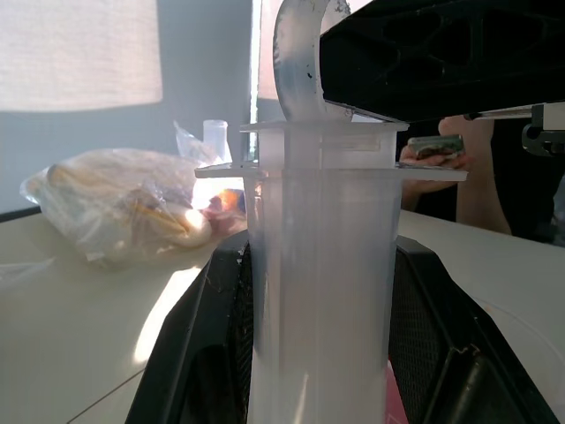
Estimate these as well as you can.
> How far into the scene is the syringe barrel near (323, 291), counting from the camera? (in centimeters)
8.1 cm
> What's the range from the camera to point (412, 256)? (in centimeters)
7.9 cm
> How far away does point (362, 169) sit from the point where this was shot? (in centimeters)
7.6 cm
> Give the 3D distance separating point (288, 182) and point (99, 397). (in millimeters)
267 mm
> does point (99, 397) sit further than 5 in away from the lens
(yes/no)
yes
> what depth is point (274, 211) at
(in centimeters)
8.1 cm
